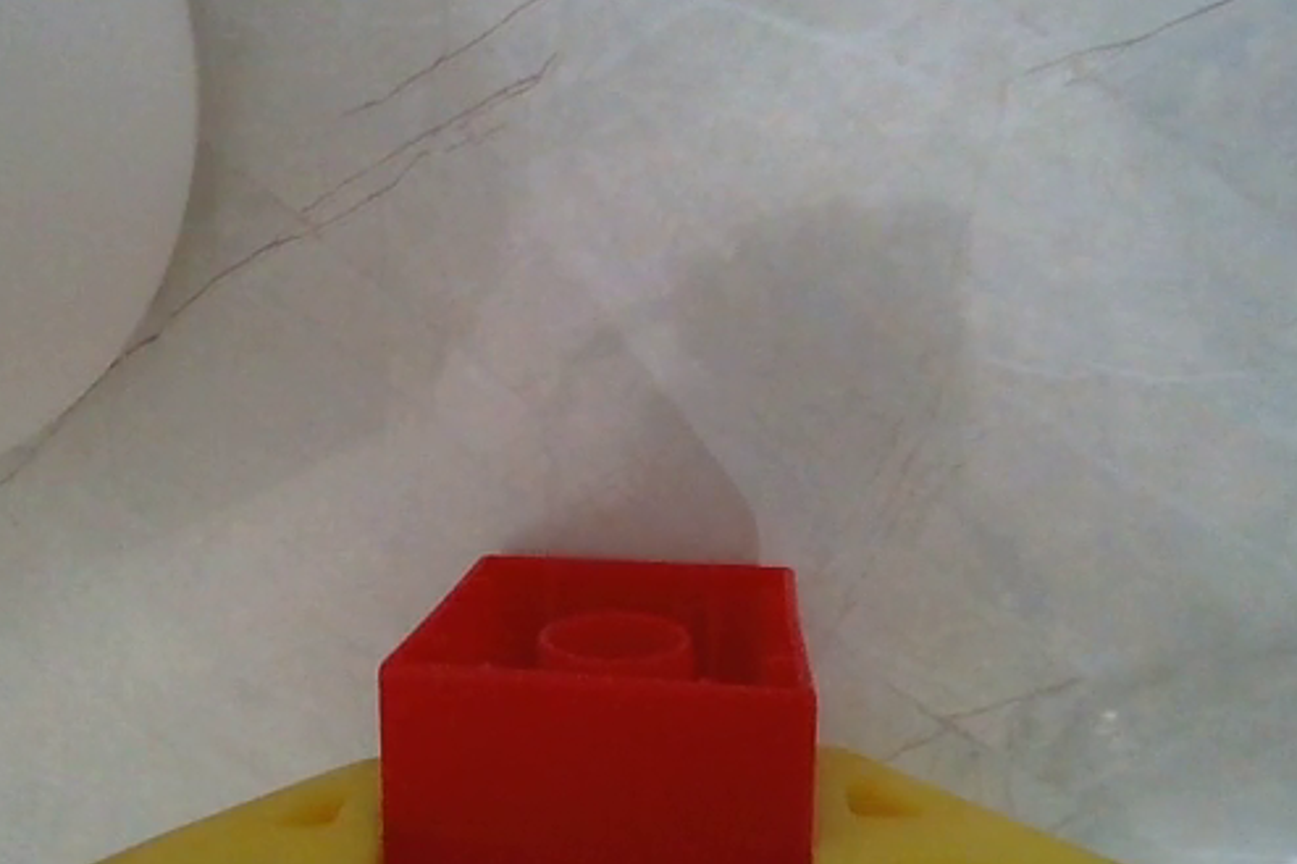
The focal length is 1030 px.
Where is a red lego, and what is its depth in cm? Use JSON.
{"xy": [602, 723], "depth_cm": 6.8}
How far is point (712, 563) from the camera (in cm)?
10.3
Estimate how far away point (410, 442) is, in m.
0.109
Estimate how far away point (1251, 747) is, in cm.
9.5
